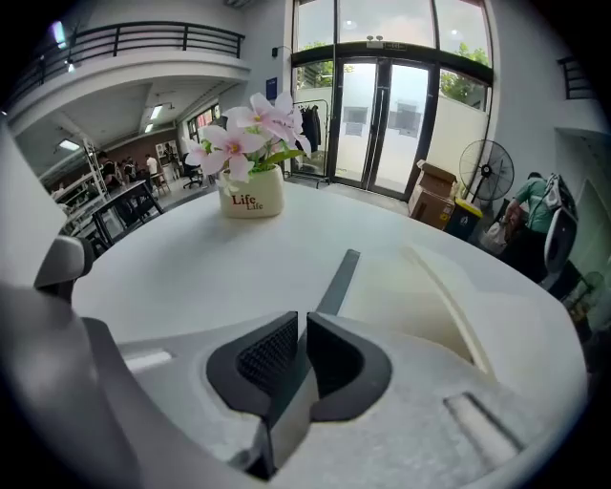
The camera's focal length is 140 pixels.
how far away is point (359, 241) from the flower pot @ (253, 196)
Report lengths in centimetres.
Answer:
18.1cm
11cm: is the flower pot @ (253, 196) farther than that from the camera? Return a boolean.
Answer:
true
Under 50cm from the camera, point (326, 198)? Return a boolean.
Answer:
true
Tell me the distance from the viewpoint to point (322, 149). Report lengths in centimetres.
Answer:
258.5cm
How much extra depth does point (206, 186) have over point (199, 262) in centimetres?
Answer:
391.8cm
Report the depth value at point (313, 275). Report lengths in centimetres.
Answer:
16.0cm
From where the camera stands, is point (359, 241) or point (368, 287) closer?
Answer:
point (368, 287)
